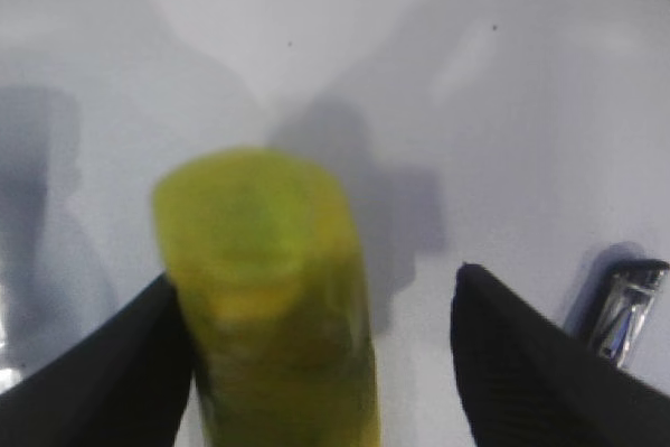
(1) Relative to the hand, does the banana at <270, 290> fall on the left or right? Return JSON.
Solution: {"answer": "left"}
